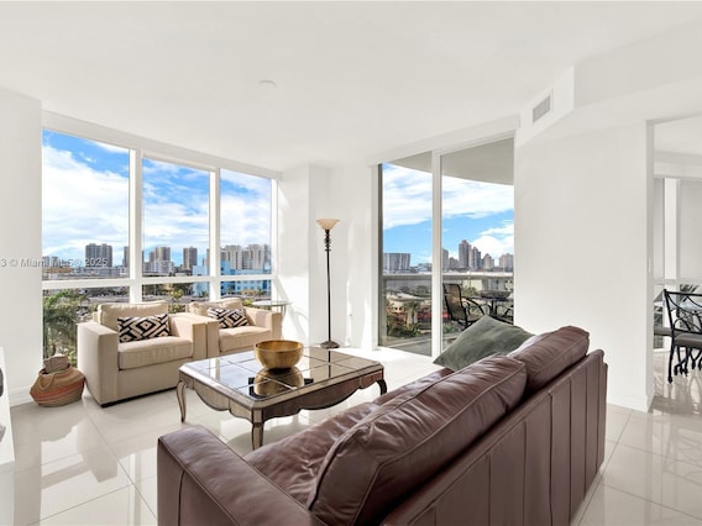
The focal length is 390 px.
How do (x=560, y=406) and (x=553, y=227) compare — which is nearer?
(x=560, y=406)

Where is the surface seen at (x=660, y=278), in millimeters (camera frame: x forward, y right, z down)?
(5285, 4167, 207)

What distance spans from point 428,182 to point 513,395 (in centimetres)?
370

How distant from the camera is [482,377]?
1207 mm

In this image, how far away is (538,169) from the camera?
3.65 m

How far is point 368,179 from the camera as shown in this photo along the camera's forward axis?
5114mm

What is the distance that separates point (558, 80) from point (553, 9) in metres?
0.86

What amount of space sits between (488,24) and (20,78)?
3.33 metres

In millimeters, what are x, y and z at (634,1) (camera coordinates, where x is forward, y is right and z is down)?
(2107, 1524, -1407)

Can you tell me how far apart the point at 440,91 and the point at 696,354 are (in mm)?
4350

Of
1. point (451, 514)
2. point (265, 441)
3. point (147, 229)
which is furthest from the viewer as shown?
point (147, 229)

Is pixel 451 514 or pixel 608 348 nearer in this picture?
pixel 451 514

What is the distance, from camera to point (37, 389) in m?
2.95

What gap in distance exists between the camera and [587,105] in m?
2.70

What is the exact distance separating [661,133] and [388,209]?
3.12 meters

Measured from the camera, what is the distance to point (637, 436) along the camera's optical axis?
8.55 feet

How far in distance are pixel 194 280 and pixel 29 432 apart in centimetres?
238

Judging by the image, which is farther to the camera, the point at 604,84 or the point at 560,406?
the point at 604,84

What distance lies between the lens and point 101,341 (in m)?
2.97

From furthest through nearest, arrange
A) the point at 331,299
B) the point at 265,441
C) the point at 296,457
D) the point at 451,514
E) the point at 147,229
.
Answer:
1. the point at 331,299
2. the point at 147,229
3. the point at 265,441
4. the point at 296,457
5. the point at 451,514

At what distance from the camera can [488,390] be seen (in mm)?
1148

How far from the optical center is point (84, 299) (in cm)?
385

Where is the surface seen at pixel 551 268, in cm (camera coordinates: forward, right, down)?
(357, 183, 5)
